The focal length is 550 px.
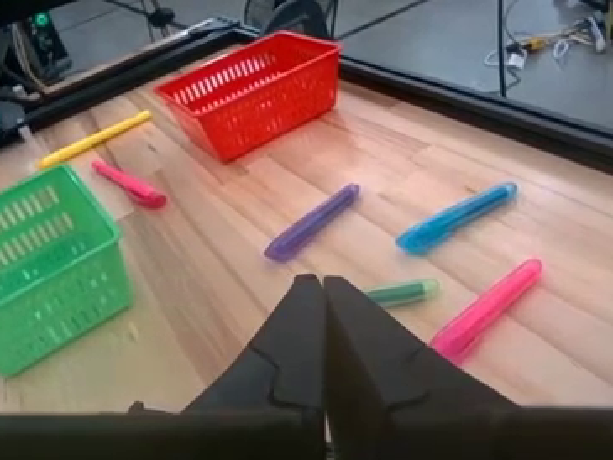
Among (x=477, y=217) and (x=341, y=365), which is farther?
(x=477, y=217)

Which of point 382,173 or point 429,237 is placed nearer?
point 429,237

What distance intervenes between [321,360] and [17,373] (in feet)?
1.035

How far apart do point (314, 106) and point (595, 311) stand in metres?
0.306

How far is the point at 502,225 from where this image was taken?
1.105ft

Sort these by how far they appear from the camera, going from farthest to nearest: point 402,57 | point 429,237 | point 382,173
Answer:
1. point 402,57
2. point 382,173
3. point 429,237

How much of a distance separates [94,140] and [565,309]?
0.490m

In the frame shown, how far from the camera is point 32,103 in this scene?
69.8 centimetres

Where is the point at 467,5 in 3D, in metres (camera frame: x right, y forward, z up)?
(0.973, 3.295, 1.361)

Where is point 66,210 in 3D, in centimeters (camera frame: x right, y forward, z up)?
(-19.2, 41.9, 1.5)

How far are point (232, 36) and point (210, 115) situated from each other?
14.30 inches

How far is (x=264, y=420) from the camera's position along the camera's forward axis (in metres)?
0.035

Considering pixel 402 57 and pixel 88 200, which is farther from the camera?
pixel 402 57

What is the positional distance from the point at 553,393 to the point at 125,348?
9.01 inches

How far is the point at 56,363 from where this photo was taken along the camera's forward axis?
32.2 cm

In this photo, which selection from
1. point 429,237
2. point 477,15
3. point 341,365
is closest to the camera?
point 341,365

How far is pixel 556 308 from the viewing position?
280mm

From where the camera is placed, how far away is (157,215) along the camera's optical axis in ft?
1.425

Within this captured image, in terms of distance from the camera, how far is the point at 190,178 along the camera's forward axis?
471 millimetres

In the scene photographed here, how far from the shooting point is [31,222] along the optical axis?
1.343 ft

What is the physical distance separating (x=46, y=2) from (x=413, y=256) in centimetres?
84.8

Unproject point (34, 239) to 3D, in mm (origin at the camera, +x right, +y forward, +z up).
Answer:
(-216, 415, -7)

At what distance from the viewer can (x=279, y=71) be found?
0.565 m
